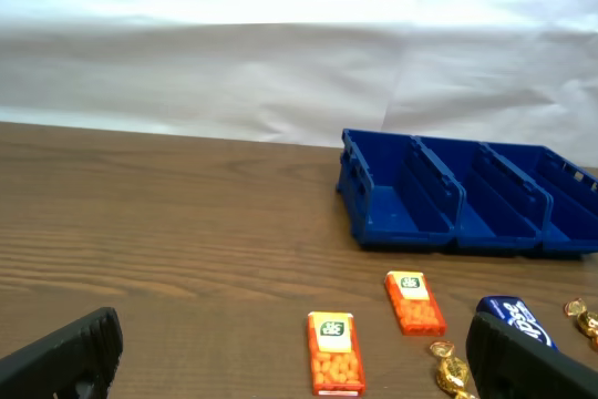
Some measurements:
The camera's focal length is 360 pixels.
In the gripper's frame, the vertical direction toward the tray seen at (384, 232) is down.
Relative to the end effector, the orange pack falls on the right.
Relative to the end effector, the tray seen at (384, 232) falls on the right.
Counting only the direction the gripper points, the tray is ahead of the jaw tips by 25.9cm.
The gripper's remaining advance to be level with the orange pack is 12.3cm.
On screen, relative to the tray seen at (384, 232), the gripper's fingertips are lower.
